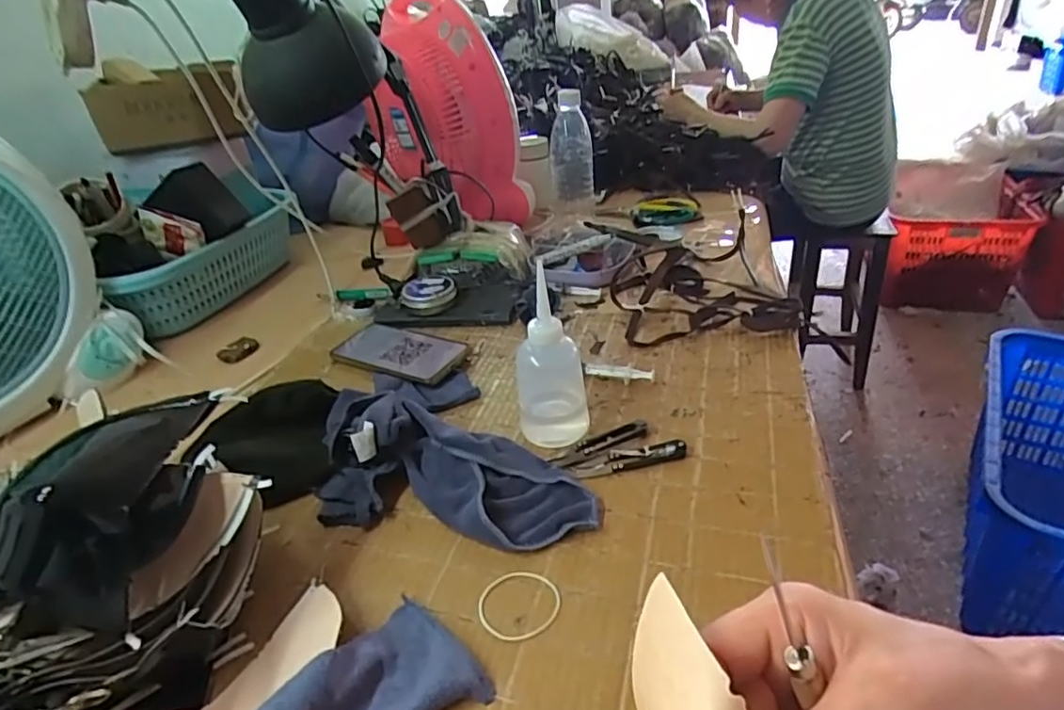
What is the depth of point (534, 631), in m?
0.43
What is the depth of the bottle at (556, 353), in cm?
54.8
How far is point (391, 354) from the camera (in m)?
0.71
